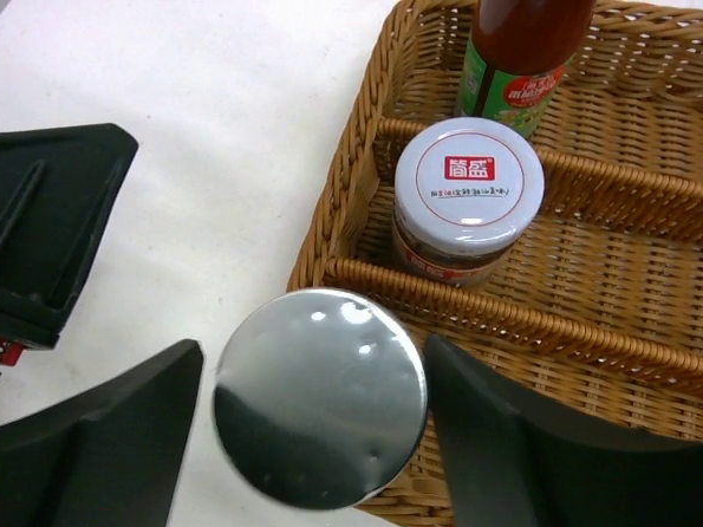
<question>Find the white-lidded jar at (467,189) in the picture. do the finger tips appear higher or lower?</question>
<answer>Lower.</answer>
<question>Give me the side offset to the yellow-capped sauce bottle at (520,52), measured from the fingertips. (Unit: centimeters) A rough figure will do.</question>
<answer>Right by 9cm.</answer>
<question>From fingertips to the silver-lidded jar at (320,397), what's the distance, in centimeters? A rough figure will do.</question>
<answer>4cm.</answer>
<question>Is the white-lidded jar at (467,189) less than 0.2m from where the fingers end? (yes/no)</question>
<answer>Yes.</answer>
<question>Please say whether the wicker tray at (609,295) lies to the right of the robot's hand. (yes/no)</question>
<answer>Yes.</answer>
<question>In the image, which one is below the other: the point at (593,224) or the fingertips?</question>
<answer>The fingertips.</answer>
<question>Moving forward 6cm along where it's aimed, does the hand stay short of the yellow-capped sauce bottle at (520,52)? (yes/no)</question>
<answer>Yes.</answer>
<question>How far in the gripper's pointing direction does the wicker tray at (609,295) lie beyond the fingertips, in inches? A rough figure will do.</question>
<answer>3in.</answer>
